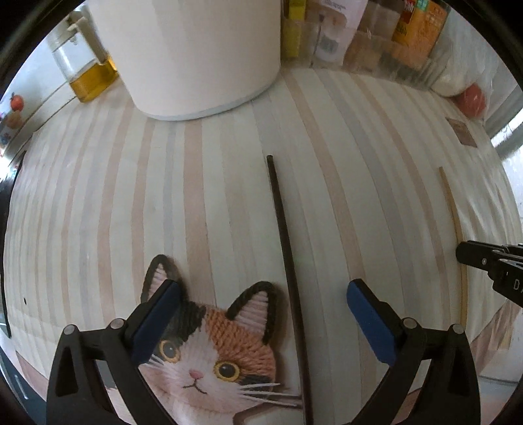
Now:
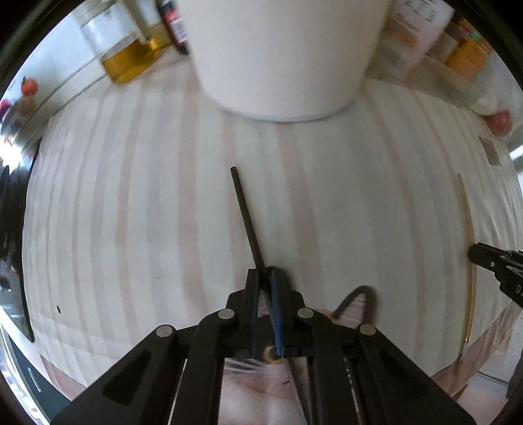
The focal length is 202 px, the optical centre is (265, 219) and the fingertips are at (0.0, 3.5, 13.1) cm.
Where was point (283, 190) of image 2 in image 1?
[181, 182]
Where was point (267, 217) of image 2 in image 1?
[162, 210]
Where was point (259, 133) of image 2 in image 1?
[169, 134]
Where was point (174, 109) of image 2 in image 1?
[115, 122]
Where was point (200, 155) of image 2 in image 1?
[123, 158]
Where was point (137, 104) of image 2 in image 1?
[92, 120]
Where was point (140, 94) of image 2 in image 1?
[96, 111]
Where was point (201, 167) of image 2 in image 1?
[122, 169]
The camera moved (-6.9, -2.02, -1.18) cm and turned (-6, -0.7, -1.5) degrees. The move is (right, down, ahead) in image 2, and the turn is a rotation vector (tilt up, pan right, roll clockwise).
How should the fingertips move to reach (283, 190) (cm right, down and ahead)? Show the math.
Same point in image 1: (181, 182)
Lens distortion: small
With the camera's turn undone = (181, 182) rotated by (6, 0.7, 1.5) degrees = (183, 158)
Parallax in x = 183 - 283 = -100 px
Pixels from centre = 183 - 265 = -82 px
Depth = (focal length * move right - pixels from centre * move ahead) / parallax = (202 * (-6.9) - (-82) * (-1.18)) / (-100) = (-1393.8 - 96.76) / (-100) = -1490.56 / (-100) = 14.9 cm
Right of the camera = (x - centre x) * depth / focal length = (283 - 265) * 14.9 / 202 = 1.3 cm
Down from the camera = (y - centre y) * depth / focal length = (190 - 219) * 14.9 / 202 = -2.1 cm
Offset = (right, down, depth) - fingertips = (1.3, -2.1, 14.9) - (0.0, 3.5, 13.1) = (1.3, -5.6, 1.8) cm
Is that point where the fingertips would close? no
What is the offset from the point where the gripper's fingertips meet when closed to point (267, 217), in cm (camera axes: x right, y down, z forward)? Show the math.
Same point in image 1: (162, 210)
Lens distortion: too large to triangulate
Depth by eye ≈ 13.8 cm
Right of the camera = (x - centre x) * depth / focal length = (267 - 265) * 13.8 / 202 = 0.1 cm
Down from the camera = (y - centre y) * depth / focal length = (217 - 219) * 13.8 / 202 = -0.1 cm
Offset = (right, down, depth) - fingertips = (0.1, -0.1, 13.8) - (0.0, 3.5, 13.1) = (0.1, -3.6, 0.7) cm
Is that point where the fingertips would close? no
